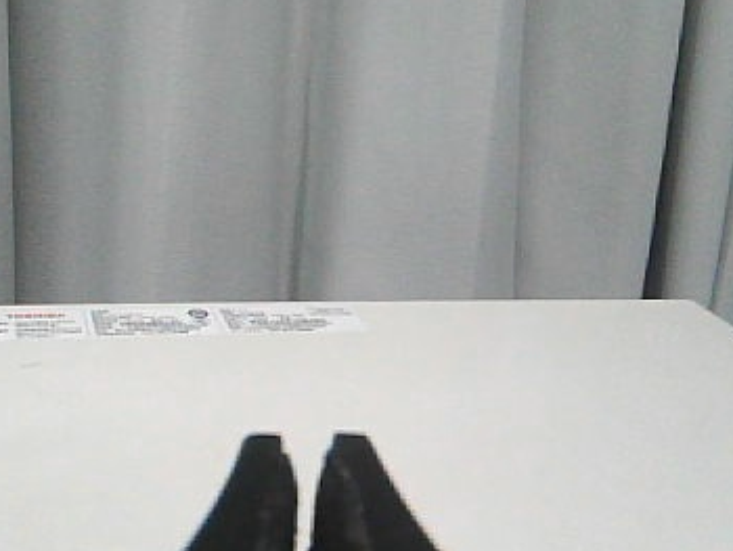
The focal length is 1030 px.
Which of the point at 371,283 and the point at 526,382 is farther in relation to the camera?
the point at 371,283

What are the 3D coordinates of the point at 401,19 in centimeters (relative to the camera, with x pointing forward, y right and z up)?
(52.1, 1.8, 13.0)

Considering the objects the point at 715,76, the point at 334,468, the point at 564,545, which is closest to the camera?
the point at 334,468

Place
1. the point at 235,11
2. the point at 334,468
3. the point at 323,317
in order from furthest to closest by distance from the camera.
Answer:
the point at 235,11 > the point at 323,317 > the point at 334,468

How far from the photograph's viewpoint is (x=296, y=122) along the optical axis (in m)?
0.545

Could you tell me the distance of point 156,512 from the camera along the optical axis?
0.950 feet

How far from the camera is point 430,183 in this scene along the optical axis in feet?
1.811

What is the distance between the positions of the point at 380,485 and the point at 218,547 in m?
0.019

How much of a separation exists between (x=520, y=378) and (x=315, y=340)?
8.1cm

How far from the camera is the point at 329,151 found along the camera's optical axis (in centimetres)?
55.4

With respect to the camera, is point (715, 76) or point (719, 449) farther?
point (715, 76)

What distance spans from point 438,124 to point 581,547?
0.930 feet

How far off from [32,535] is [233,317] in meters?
0.162

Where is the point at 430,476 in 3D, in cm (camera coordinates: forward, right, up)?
(32.9, 2.0, -6.3)

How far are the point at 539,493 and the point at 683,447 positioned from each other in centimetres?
7.3

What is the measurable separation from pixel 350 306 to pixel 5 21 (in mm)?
200

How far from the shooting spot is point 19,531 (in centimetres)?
27.2

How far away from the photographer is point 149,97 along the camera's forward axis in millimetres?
487

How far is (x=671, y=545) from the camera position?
0.312 m

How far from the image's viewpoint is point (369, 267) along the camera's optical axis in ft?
1.874

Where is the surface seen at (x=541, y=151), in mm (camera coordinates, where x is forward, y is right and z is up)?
(617, 104, 74)

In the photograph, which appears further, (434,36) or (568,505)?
(434,36)

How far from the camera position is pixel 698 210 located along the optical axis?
25.05 inches
